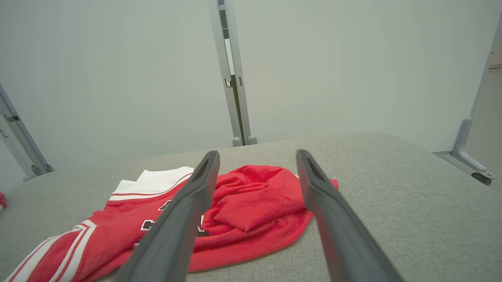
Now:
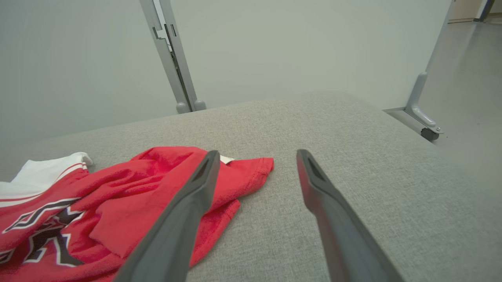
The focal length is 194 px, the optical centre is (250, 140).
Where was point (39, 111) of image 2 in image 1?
[126, 137]
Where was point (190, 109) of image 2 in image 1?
[244, 142]
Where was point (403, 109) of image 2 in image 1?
[450, 152]
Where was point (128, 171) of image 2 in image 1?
[236, 178]
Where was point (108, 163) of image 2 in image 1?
hidden
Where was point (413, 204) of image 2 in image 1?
[458, 220]
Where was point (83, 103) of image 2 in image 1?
[160, 133]
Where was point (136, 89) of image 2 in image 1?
[203, 124]
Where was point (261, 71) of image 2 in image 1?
[308, 113]
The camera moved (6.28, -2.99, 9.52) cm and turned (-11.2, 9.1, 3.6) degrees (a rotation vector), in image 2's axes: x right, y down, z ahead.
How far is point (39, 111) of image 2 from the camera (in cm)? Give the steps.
Match in image 1: (126, 137)
Lens distortion: too large to triangulate
Estimated depth ~ 67.9 cm
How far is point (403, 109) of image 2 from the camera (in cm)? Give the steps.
Match in image 1: (450, 152)
Lens distortion: too large to triangulate
Estimated depth ~ 89.9 cm
